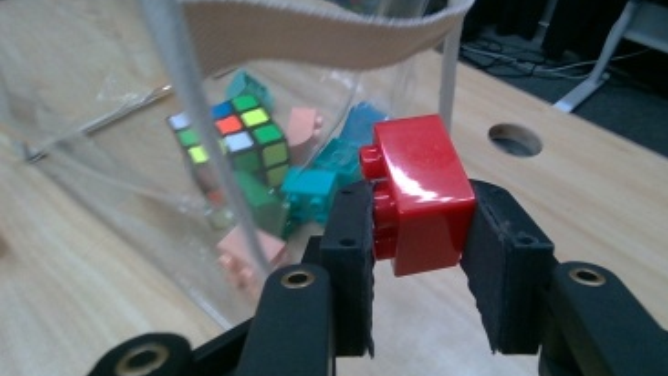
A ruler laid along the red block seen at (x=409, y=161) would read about 4.3 cm.
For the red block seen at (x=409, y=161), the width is 2.3 cm.
